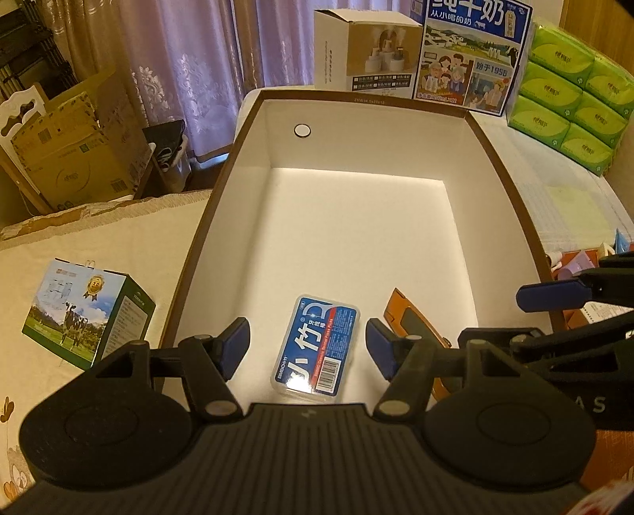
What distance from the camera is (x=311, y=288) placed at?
28.8cm

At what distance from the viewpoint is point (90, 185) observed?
30.60 inches

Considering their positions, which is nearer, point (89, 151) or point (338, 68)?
point (338, 68)

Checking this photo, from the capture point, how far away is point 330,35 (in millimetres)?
367

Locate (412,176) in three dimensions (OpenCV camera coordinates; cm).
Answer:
(14.1, -10.2, 37.5)

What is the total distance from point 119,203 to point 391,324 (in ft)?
2.886

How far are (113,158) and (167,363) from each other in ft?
3.024

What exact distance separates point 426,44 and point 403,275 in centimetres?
43.8

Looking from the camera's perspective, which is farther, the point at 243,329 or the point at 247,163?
the point at 247,163

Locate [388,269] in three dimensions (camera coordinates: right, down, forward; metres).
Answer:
(0.082, 0.019, 0.298)

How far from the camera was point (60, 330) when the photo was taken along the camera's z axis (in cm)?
40.9

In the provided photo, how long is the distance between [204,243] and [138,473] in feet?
0.535

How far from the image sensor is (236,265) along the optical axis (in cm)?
26.6

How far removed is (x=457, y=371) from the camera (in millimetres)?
86

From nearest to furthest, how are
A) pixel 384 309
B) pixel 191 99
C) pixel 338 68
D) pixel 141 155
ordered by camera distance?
pixel 384 309 < pixel 338 68 < pixel 141 155 < pixel 191 99

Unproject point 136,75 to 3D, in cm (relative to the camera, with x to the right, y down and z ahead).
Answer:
(-87.1, -89.1, 111.5)

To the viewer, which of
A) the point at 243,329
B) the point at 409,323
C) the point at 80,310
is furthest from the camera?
the point at 80,310

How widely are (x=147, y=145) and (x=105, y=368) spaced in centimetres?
117.5

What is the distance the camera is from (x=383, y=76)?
395 mm

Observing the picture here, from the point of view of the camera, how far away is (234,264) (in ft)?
0.847

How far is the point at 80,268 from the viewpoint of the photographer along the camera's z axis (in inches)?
19.26

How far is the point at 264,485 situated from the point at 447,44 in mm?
617

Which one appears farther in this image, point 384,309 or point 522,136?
point 522,136
